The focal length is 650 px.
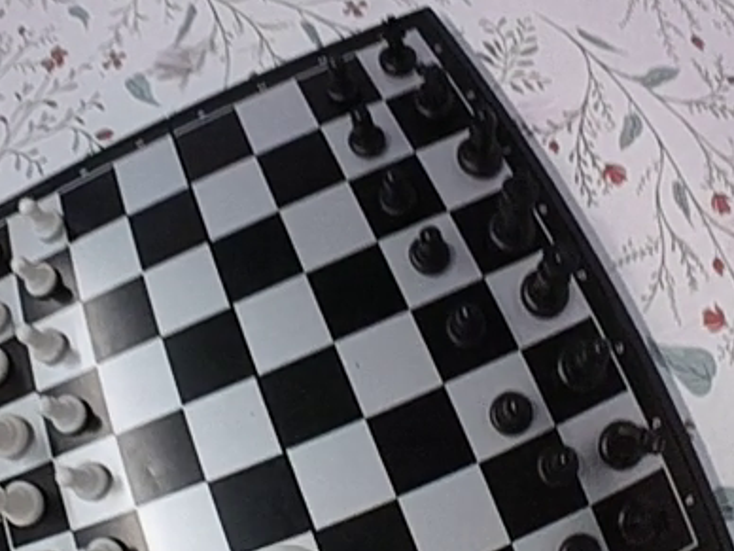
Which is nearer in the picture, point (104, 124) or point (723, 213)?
point (723, 213)

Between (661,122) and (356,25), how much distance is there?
162 millimetres

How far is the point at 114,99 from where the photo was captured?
0.325 m

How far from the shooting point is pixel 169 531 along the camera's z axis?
0.222 meters

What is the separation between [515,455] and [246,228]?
141 millimetres

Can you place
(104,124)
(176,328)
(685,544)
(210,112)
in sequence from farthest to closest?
(104,124), (210,112), (176,328), (685,544)

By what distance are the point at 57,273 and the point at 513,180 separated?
0.202 m

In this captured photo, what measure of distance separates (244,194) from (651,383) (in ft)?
0.600

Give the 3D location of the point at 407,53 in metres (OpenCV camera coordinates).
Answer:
(0.020, -0.102, 0.287)

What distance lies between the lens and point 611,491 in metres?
0.213

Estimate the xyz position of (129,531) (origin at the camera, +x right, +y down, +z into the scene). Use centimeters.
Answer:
(-9.0, 9.9, 22.3)

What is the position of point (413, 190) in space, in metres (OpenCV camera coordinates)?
(0.019, -0.034, 0.257)

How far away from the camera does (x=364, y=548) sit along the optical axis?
0.214m

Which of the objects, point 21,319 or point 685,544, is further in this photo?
point 21,319

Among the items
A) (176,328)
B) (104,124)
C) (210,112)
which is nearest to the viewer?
(176,328)

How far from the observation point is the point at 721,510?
20.7 centimetres

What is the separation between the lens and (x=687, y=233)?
26.3 centimetres

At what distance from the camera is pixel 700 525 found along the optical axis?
0.205 m

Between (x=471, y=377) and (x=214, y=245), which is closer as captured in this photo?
(x=471, y=377)

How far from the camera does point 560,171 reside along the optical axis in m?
0.280

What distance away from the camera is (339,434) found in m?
0.231

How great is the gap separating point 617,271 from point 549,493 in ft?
0.323

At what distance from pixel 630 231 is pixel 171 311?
0.652 feet
